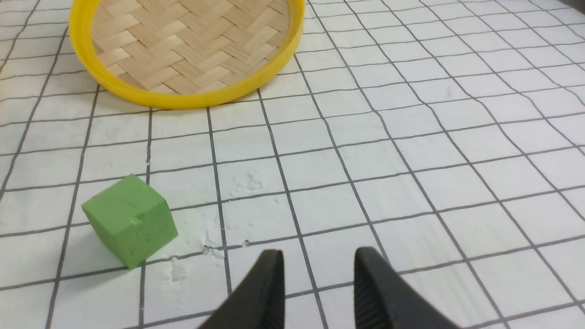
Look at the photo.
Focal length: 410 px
1. The green cube width?
4.7 cm
2. What's the distance from my viewpoint to the woven yellow-rimmed lid?
40.8 cm
